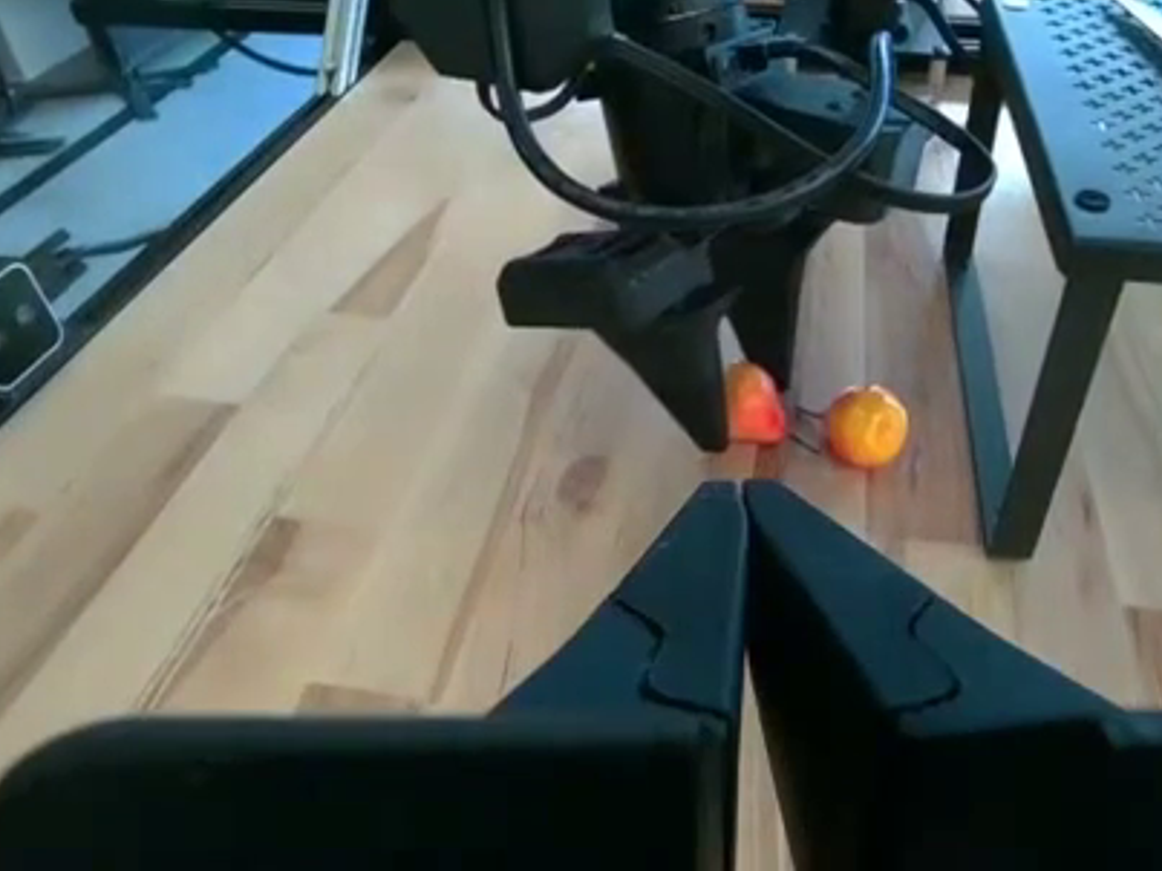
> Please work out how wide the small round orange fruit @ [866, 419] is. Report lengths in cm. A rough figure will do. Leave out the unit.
3
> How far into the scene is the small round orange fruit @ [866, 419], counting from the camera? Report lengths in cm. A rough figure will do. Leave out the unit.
36
